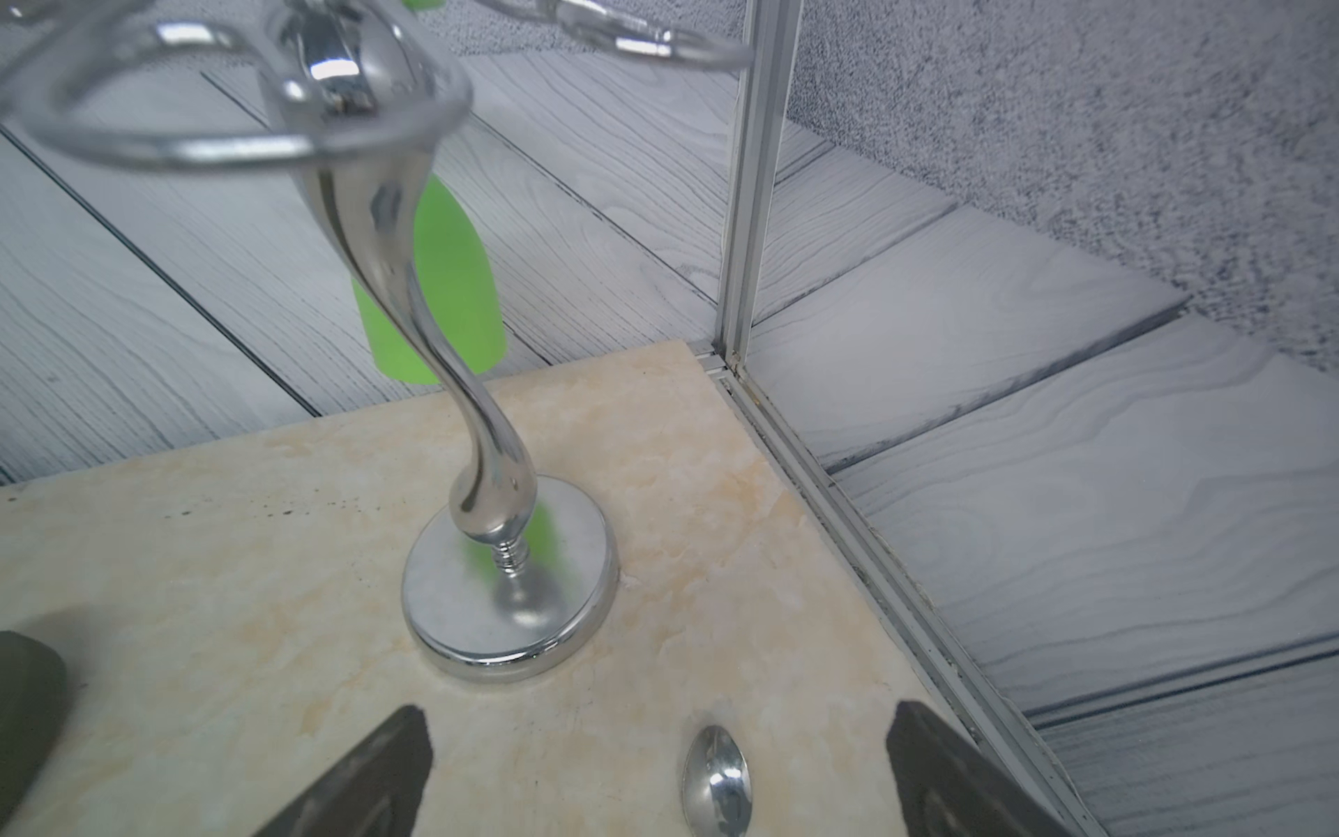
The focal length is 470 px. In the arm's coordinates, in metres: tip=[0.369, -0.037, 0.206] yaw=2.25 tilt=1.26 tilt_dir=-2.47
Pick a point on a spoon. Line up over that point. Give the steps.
Spoon: at (717, 778)
Spot straight below the gripper: below the image
Error right in the image ≈ 0.030 m
Error up in the image ≈ 0.029 m
Image right, in the arm's axes = (cos(yaw), sin(yaw)) = (cos(2.25), sin(2.25)) = (-0.628, 0.778)
Image up, in the arm's axes = (-sin(yaw), cos(yaw)) = (-0.778, -0.628)
Move = error right · image right + error up · image up = 0.030 · (-0.628, 0.778) + 0.029 · (-0.778, -0.628) = (-0.041, 0.005) m
New position = tip + move = (0.369, -0.037) + (-0.041, 0.005) = (0.328, -0.032) m
Length of the move = √((-0.041)² + 0.005²) = 0.041 m
Lined up before moving (within 0.02 m)? 0.041 ≥ 0.02, so no
